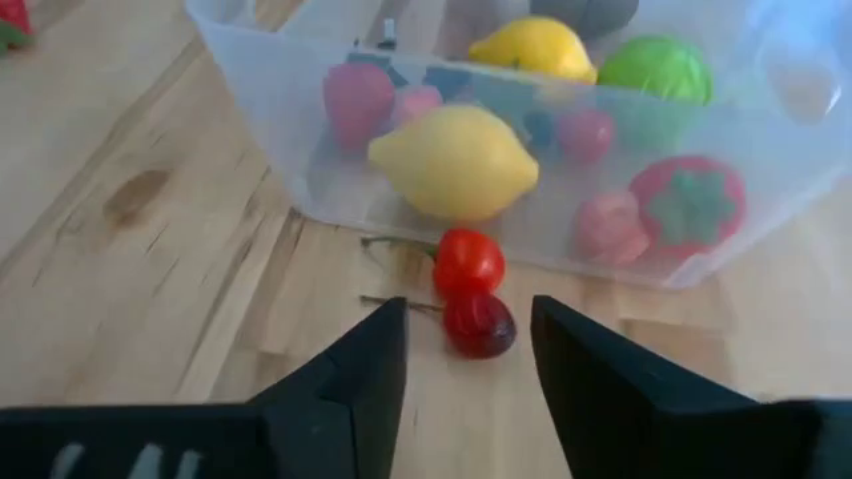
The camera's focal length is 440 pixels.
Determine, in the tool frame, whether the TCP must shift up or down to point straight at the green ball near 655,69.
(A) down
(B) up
B
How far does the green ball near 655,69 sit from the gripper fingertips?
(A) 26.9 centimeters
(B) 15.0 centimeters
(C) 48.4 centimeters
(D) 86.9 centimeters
B
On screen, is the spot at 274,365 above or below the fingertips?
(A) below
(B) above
A
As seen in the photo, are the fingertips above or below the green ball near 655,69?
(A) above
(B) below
B
